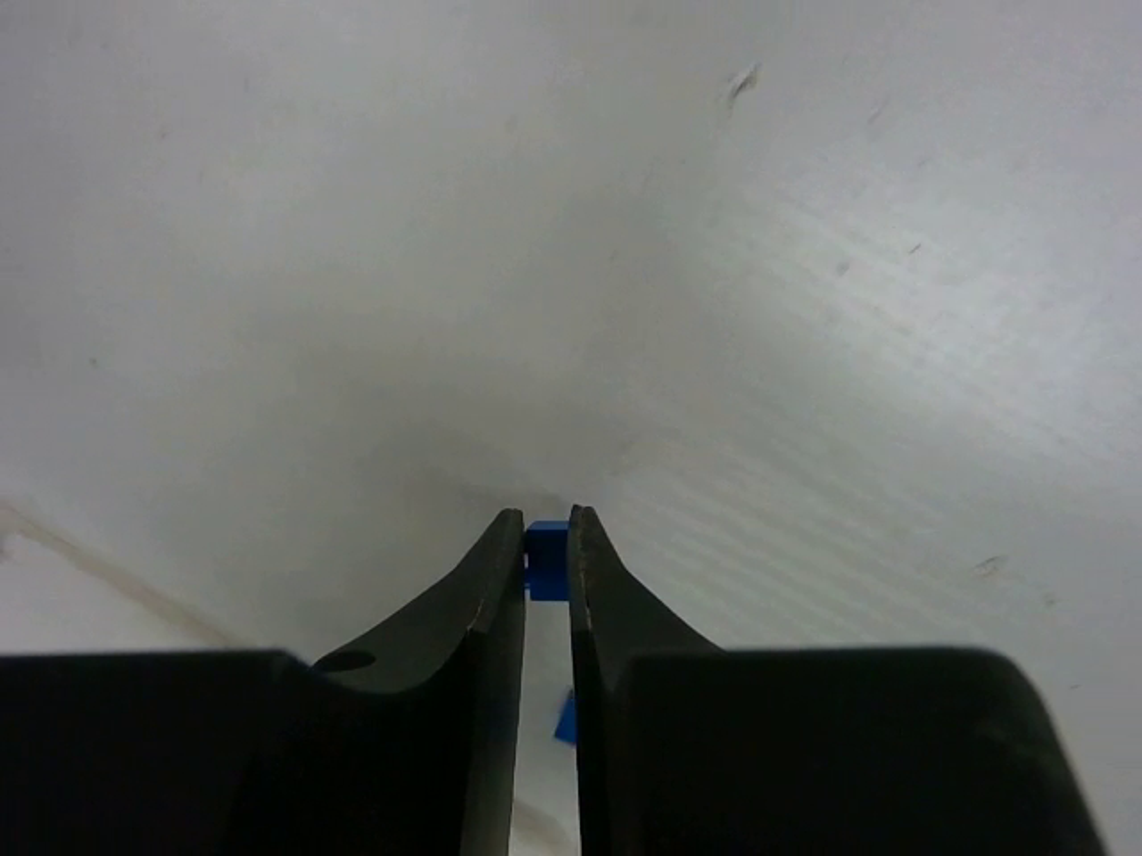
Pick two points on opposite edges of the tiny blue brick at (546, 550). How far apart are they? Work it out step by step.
Actual size ~ 1.7 cm
Edge pixels: (546, 521), (546, 600)
Size in pixels = 600 - 521 = 79 px
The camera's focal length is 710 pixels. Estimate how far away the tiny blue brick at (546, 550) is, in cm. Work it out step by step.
Depth = focal length * actual size / size in pixels = 710 * 1.7 / 79 = 15.3 cm
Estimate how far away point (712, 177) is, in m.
0.155
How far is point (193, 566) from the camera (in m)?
0.179
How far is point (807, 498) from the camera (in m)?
0.160
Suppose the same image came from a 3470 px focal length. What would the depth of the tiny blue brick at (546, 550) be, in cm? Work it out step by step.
Depth = focal length * actual size / size in pixels = 3470 * 1.7 / 79 = 74.7 cm
